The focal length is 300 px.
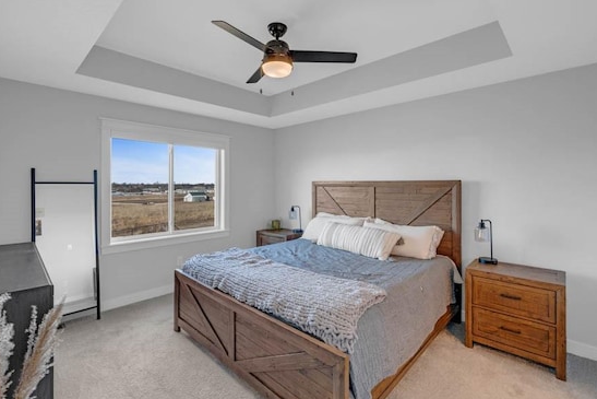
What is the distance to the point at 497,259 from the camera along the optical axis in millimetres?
2980

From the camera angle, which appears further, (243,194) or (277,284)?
(243,194)

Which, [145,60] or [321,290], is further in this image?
[145,60]

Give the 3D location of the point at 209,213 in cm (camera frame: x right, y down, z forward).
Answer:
(-136, 21, 462)

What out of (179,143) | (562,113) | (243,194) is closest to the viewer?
(562,113)

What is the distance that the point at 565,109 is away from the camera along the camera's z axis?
2.61m

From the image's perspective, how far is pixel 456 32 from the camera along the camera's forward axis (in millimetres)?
2514

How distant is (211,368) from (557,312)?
8.72 feet

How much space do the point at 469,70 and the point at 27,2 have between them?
3.17 meters

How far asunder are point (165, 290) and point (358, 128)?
11.0 ft

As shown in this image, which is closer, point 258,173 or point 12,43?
point 12,43

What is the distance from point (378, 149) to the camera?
3.91 meters

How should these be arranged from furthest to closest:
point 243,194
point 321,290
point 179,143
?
point 243,194 > point 179,143 > point 321,290

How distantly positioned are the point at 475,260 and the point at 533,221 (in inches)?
24.2

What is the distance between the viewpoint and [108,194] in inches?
139

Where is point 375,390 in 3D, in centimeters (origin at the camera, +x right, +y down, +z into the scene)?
(48, 117, 191)

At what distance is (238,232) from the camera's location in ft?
15.8

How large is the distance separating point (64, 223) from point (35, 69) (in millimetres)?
1518

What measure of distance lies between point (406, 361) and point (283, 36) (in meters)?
2.73

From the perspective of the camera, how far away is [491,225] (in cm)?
303

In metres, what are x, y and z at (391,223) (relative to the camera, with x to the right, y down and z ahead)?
(1.12, 0.28, 3.68)

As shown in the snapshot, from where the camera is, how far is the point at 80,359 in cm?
255

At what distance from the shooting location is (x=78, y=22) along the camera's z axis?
187 centimetres
